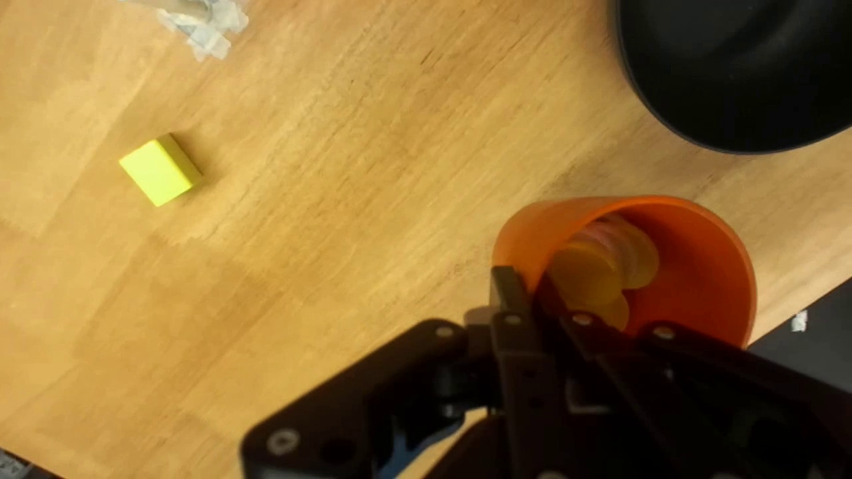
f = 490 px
Operator: From where this photo was taken, how far away is the orange cup?
A. 34.7cm
B. 10.0cm
C. 18.6cm
Robot: C.
Operator: Is the yellow block small enough across to fit a 2cm opening?
A. Yes
B. No
Robot: B.
Operator: dist the black bowl located at (737, 64) to the orange cup located at (699, 295)?
A. 37.2cm
B. 18.4cm
C. 9.1cm
D. 4.5cm
Robot: B.
